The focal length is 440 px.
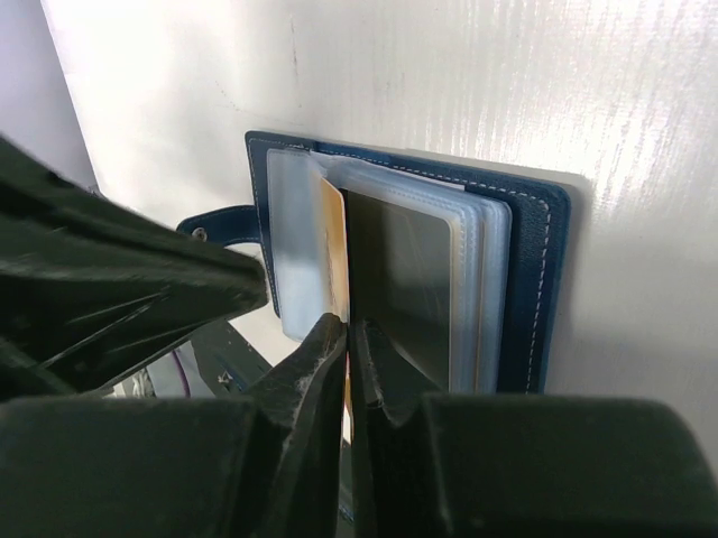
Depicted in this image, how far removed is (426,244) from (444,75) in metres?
0.047

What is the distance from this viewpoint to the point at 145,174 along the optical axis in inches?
15.72

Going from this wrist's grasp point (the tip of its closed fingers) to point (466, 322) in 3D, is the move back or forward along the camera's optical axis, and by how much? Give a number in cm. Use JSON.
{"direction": "back", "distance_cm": 2.1}

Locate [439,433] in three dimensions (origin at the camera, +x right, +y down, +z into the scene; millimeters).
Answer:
(6, 12, 32)

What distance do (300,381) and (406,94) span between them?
91 millimetres

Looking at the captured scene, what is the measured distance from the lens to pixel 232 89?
0.218 m

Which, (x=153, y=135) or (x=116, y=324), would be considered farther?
(x=153, y=135)

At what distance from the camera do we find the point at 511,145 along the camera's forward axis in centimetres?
11.0

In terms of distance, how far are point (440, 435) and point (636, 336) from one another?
9.0cm

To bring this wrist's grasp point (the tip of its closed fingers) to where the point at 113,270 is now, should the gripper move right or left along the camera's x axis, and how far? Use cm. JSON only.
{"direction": "left", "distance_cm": 7.9}

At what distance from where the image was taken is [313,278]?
0.641ft

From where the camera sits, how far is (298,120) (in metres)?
0.181

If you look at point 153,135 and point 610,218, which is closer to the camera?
point 610,218

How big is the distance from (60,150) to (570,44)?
75.6 centimetres

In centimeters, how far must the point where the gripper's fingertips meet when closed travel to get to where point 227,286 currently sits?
5.3

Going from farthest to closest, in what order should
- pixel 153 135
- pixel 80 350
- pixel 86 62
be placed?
pixel 86 62 → pixel 153 135 → pixel 80 350

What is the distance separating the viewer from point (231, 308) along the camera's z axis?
17.9 cm

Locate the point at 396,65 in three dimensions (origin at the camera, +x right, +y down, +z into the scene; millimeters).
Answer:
(12, -60, 131)

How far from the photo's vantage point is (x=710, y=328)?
0.088 metres

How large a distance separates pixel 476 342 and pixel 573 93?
0.070 meters

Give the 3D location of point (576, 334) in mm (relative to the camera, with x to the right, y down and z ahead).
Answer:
(56, 18, 112)

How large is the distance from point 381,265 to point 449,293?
0.030m

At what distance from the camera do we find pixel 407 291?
14.6 centimetres

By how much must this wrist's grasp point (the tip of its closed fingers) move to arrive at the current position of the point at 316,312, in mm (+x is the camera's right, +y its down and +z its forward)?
(-16, 3, 54)

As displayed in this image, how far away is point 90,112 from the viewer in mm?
513

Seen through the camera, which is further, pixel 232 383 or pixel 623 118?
pixel 232 383

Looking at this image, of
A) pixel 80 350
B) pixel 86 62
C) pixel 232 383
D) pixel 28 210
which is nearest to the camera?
pixel 28 210
